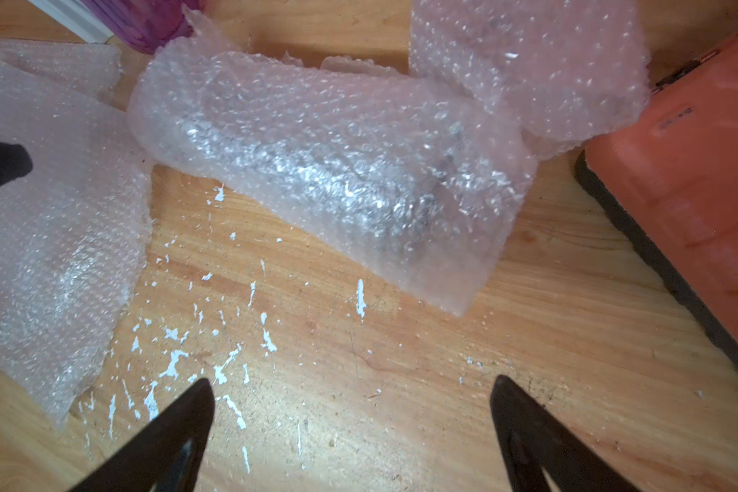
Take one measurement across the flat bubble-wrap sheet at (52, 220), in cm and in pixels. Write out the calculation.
Actual span ≈ 46.9 cm
Edge pixels: (52, 43), (52, 422)
Span in pixels = 422 − 43 = 379 px
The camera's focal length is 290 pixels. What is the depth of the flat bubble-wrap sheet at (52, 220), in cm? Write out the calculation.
Distance = focal length × actual span ÷ span in pixels = 290 × 46.9 ÷ 379 = 35.9 cm
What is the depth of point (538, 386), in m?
0.199
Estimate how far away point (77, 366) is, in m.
0.301
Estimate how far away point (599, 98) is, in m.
0.118
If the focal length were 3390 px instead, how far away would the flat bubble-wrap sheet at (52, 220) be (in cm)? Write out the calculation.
Distance = focal length × actual span ÷ span in pixels = 3390 × 46.9 ÷ 379 = 419.5 cm
